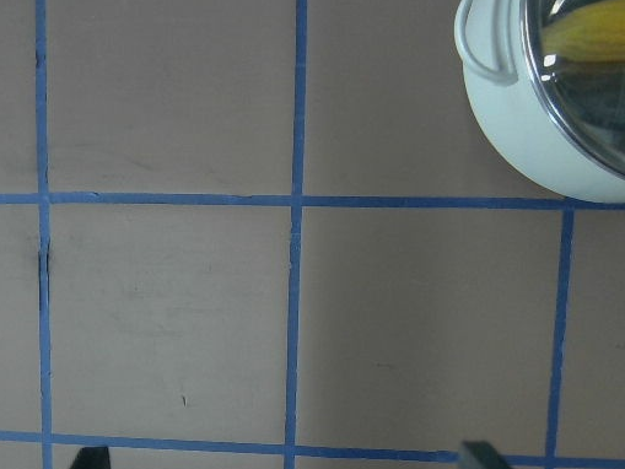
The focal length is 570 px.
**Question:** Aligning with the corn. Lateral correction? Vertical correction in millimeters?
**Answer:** right: 243 mm / up: 189 mm

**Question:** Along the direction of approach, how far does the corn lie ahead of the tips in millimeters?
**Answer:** 265 mm

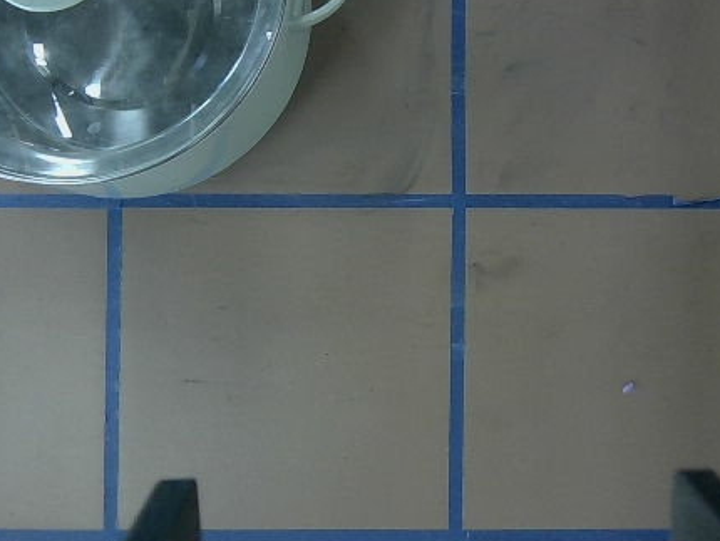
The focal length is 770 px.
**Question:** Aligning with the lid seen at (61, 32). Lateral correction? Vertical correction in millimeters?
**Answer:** left: 208 mm / up: 135 mm

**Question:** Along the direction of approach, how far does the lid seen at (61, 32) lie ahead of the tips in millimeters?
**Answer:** 340 mm

